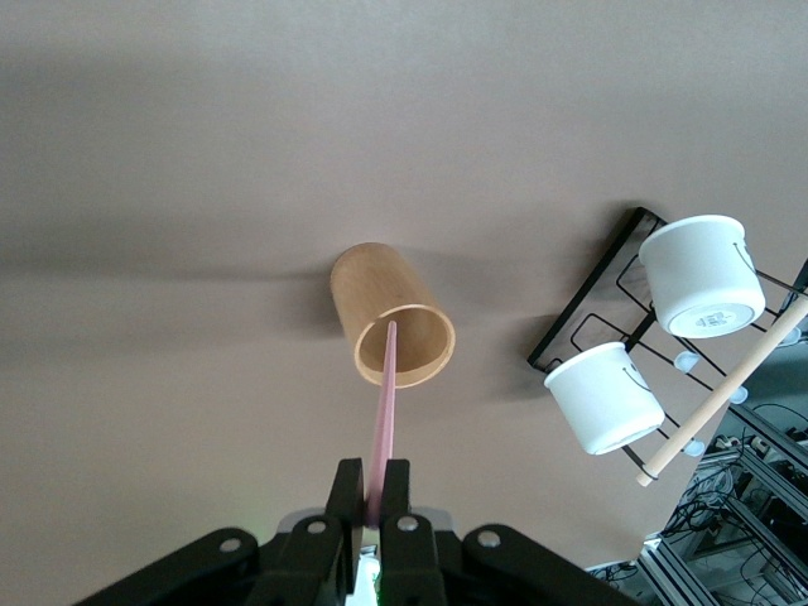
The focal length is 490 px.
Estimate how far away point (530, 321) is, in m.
0.581
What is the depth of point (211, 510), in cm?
57.9
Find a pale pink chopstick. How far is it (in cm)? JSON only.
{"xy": [383, 441], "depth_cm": 17.2}
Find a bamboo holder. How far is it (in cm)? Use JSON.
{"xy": [376, 289], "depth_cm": 39.2}
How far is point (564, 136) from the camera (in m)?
0.477
